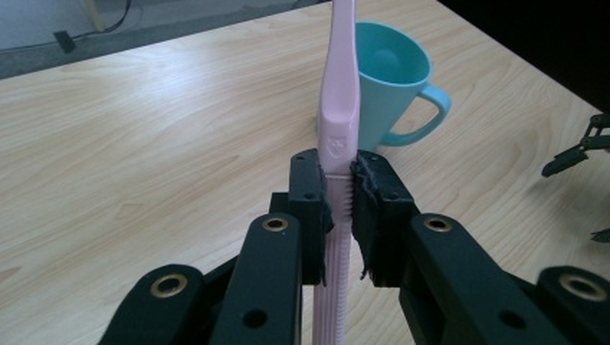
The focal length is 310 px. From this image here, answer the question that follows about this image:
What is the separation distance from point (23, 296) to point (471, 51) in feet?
2.01

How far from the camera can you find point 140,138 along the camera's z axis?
286 mm

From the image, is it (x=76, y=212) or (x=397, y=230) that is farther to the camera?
(x=76, y=212)

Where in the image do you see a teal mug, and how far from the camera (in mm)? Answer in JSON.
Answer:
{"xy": [392, 92], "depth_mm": 246}

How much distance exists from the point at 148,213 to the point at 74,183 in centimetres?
6.6

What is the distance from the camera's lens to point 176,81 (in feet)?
1.11

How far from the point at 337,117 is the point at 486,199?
29.5 centimetres

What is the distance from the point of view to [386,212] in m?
0.08

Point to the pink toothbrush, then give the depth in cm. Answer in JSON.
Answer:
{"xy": [338, 122], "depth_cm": 9.8}

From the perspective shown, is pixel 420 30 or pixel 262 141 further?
pixel 420 30

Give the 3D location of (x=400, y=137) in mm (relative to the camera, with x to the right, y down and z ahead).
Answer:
(95, -35, 310)

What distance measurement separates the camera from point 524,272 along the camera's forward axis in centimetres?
28.4

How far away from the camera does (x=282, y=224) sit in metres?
0.07

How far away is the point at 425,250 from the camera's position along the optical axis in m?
0.07

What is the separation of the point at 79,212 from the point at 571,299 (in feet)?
0.94

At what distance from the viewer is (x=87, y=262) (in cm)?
21.9

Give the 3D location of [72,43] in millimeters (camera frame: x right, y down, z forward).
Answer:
(-954, -530, 1270)

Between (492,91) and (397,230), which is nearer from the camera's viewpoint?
(397,230)

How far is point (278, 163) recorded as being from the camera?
300 millimetres
